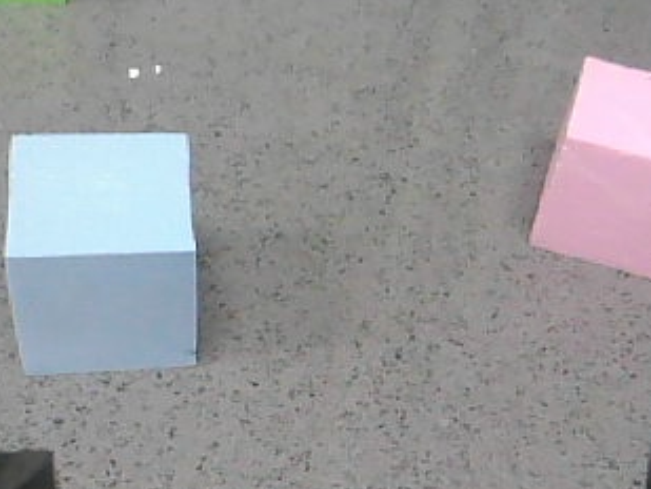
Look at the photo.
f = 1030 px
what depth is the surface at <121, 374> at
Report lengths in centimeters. 36.9cm
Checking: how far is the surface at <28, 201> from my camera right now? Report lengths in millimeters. 340mm
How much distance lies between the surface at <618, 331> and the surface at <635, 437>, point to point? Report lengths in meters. 0.050m
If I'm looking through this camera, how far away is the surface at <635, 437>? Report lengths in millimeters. 367mm
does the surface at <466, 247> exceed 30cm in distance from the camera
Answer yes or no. yes
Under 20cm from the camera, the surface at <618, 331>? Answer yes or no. no
